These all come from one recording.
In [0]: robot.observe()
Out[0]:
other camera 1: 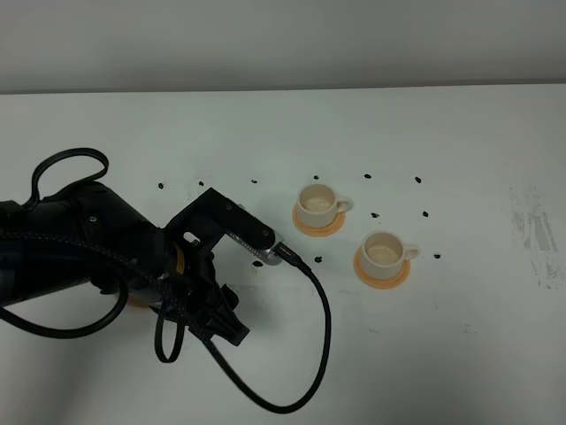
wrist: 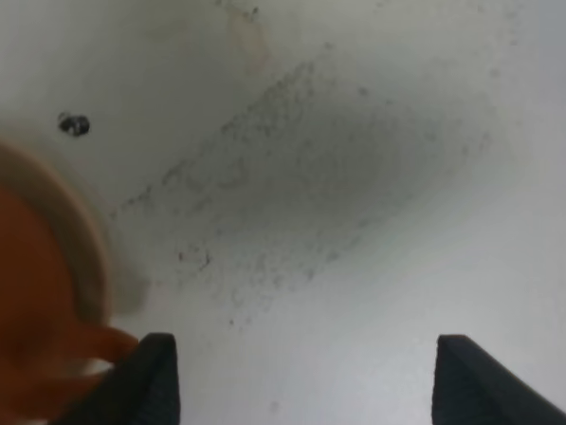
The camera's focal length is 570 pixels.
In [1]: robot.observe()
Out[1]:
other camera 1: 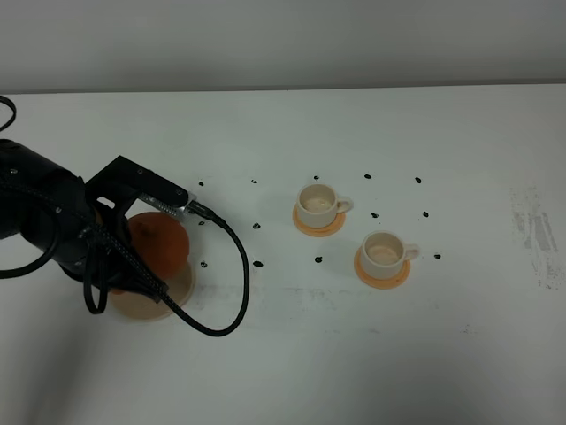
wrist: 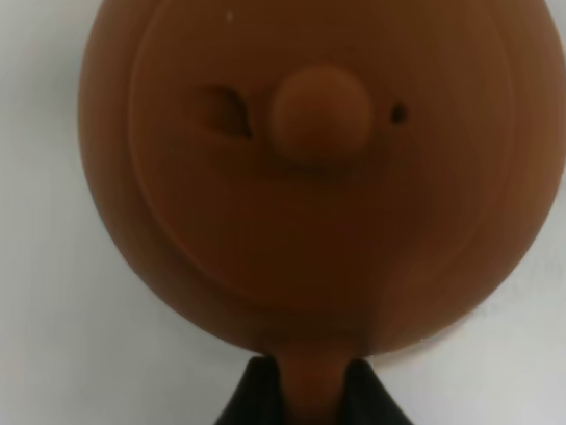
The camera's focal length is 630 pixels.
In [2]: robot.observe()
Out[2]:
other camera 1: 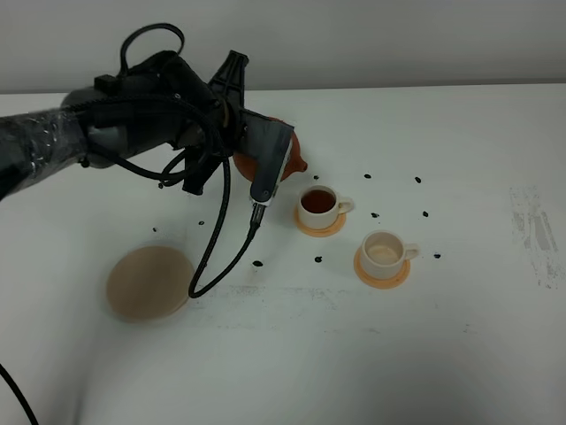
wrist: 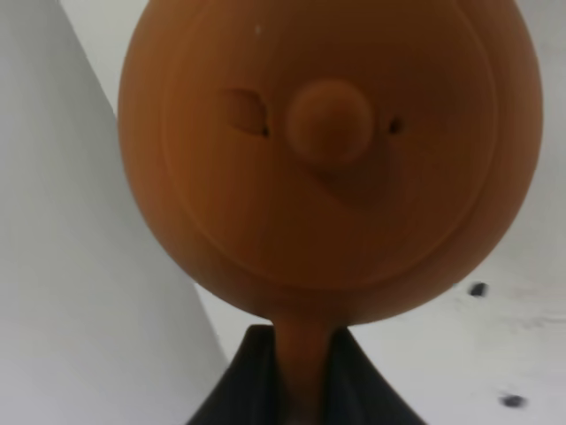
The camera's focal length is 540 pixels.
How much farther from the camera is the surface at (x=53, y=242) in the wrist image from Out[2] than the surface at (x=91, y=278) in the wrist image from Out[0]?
7.5 inches.
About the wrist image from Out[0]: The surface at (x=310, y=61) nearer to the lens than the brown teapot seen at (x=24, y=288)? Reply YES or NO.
NO.
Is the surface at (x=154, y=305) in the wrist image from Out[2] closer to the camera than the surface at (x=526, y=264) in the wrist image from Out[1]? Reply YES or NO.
NO.
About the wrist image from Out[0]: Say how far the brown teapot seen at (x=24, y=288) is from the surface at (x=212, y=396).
2.9 inches.
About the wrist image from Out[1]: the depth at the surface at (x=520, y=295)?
8.0 inches.
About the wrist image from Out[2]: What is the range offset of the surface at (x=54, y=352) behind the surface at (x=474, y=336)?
6.0 inches.
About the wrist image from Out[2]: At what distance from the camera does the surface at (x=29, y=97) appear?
14.7 inches.
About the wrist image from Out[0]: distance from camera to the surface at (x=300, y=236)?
8.0 inches.
